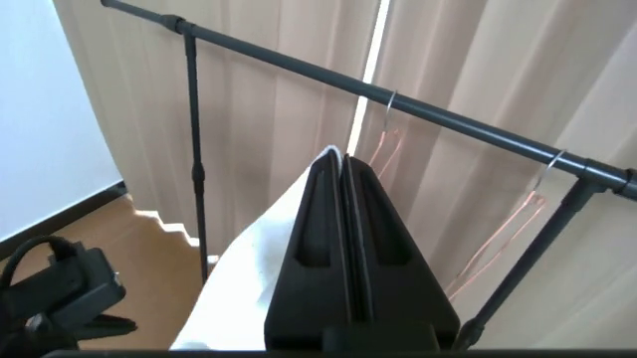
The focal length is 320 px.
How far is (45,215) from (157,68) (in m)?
1.084

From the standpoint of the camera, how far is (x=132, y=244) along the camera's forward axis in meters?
1.658

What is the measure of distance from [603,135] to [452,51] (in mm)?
312

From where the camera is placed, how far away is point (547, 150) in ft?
1.288

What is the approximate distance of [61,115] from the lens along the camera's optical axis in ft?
4.785

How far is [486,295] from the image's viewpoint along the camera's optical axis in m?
0.896

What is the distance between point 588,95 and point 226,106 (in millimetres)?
902

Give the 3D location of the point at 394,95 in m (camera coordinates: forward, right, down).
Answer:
(0.469, 0.112, -0.121)

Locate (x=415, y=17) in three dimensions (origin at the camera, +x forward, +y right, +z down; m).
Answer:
(0.642, 0.196, -0.323)

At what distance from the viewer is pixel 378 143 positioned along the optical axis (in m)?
0.812

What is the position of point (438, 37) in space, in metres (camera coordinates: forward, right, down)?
(0.658, 0.248, -0.290)

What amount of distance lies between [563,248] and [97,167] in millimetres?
2008

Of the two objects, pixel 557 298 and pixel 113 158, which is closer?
pixel 557 298

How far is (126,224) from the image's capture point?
175.6cm

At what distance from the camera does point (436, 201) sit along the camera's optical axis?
2.673 ft

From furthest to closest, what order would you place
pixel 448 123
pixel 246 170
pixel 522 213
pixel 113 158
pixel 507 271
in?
pixel 113 158
pixel 246 170
pixel 507 271
pixel 522 213
pixel 448 123

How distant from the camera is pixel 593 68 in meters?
0.521

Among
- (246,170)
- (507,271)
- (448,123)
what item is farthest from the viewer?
(246,170)

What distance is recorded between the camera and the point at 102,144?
66.22 inches

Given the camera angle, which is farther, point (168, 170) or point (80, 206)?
point (80, 206)

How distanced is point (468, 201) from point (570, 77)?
336mm

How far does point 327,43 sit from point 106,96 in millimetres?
1102

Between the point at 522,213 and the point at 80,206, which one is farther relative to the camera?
the point at 80,206
